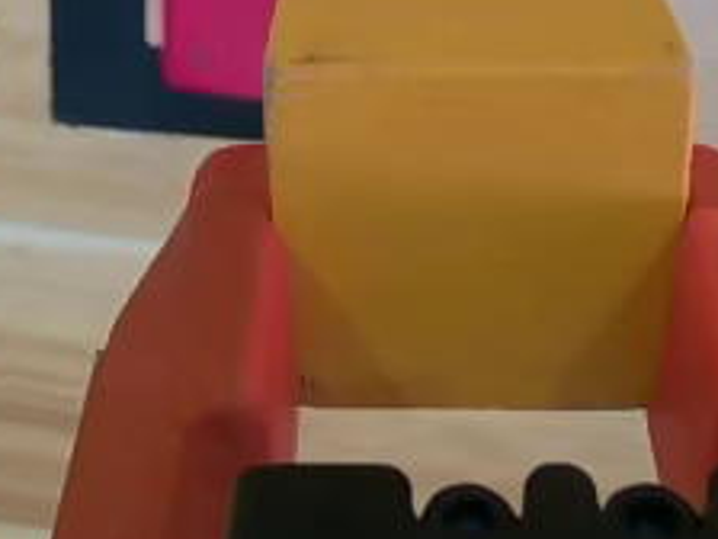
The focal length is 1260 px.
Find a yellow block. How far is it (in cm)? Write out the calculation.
Pixel: (475, 75)
Edges: (270, 160), (687, 160)
Size in pixels = 687 - 270 = 417 px
Actual size ≈ 4.0 cm
Depth = focal length × actual size / size in pixels = 1260 × 4.0 / 417 = 12.1 cm
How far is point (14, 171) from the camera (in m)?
0.269
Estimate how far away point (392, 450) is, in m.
0.291
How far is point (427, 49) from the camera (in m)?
0.120
